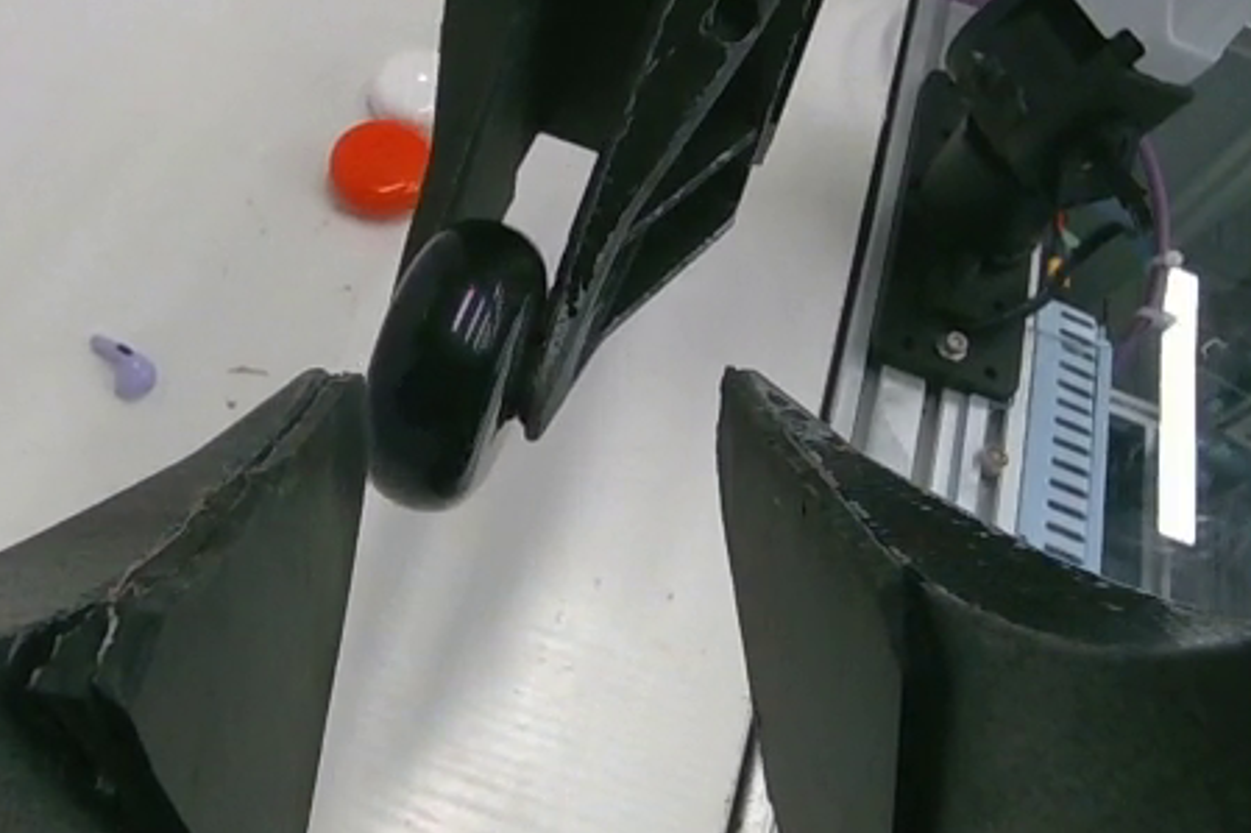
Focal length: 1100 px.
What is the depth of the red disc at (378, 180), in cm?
53.3
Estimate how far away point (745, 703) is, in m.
0.410
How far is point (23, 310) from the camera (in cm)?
44.9
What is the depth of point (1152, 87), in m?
0.426
